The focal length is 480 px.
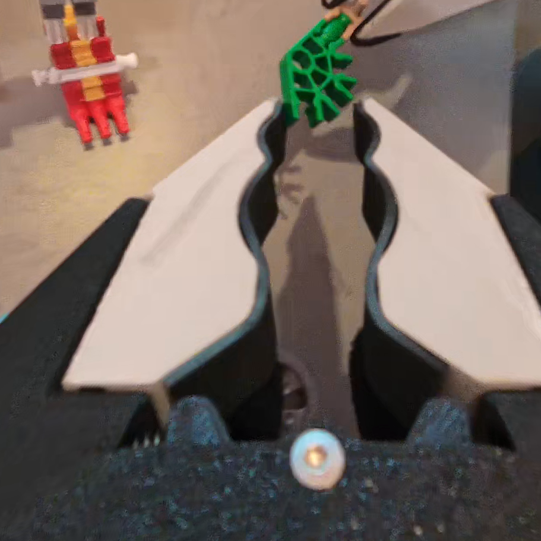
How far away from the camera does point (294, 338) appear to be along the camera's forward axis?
0.630 ft

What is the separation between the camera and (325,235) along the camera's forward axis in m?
0.199

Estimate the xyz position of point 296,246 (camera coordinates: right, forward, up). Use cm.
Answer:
(1.2, 19.5, 1.1)

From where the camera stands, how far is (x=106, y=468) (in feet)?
0.196

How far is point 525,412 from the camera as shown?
0.203 ft

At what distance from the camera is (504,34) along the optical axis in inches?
9.30

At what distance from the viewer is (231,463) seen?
5.8 cm

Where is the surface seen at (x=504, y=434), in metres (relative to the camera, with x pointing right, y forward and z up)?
(0.029, 0.062, -0.019)

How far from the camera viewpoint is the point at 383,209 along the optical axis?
0.312 ft

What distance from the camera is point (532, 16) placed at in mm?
1537

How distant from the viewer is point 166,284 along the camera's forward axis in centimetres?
8.1
